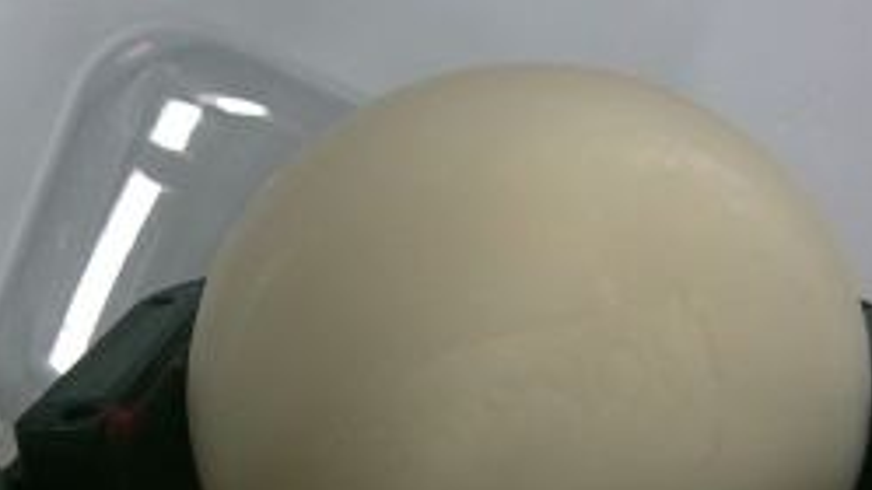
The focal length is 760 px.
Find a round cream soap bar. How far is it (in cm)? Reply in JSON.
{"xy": [534, 365], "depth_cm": 6.8}
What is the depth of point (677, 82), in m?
0.162
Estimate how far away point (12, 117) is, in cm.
16.9
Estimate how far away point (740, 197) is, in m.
0.068
